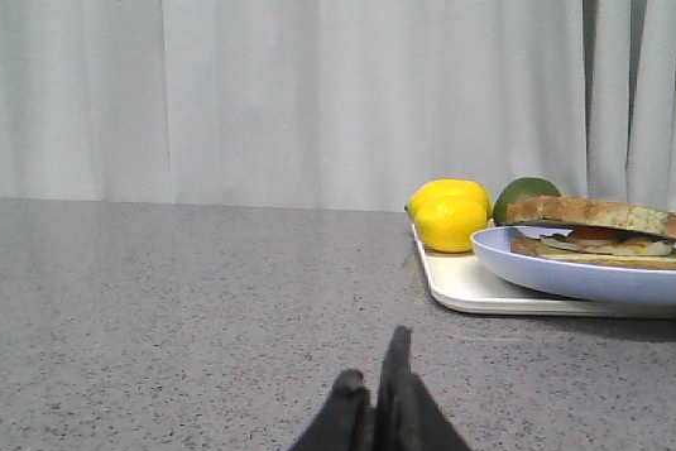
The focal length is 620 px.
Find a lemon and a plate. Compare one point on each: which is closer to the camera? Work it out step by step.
Lemon: at (447, 221), depth ≈ 57.9 cm
Plate: at (646, 289), depth ≈ 40.8 cm
Compare the depths: 40.8 < 57.9
Closer: plate
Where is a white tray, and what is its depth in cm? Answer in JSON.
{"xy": [461, 284], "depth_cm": 51.8}
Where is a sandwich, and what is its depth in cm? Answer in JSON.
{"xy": [618, 234], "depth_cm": 49.8}
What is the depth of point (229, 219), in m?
0.721
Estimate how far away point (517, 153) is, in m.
0.779
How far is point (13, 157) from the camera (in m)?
0.752
